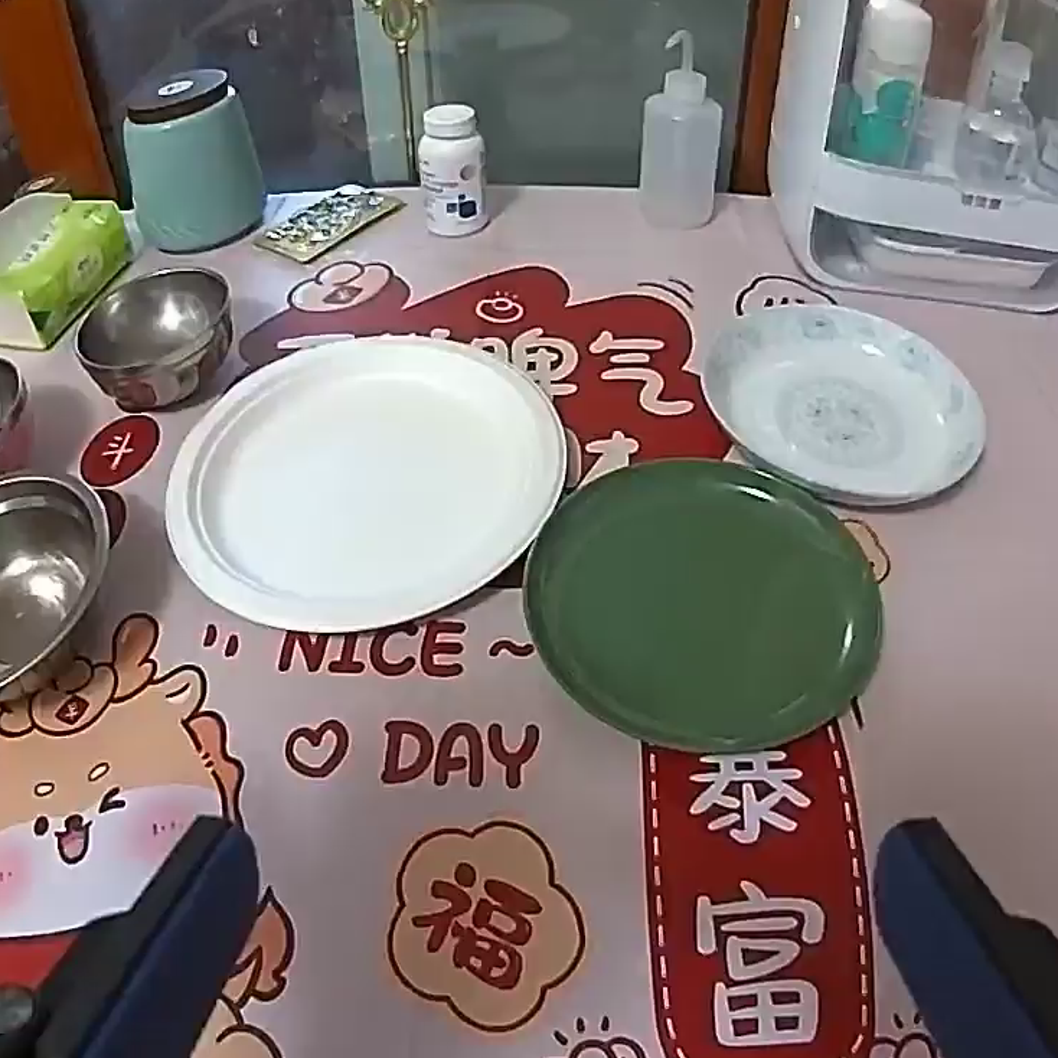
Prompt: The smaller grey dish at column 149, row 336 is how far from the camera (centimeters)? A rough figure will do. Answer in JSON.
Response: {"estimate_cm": 53}

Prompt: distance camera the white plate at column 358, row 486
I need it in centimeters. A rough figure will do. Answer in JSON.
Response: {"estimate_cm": 49}

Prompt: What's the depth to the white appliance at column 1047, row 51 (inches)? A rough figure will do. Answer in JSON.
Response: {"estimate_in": 19}

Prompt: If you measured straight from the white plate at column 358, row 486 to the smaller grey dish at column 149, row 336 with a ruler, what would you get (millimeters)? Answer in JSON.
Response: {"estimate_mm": 205}

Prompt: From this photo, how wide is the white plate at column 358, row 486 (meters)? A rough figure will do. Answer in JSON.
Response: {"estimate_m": 0.23}

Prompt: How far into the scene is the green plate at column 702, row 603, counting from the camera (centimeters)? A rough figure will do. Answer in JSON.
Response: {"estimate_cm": 44}

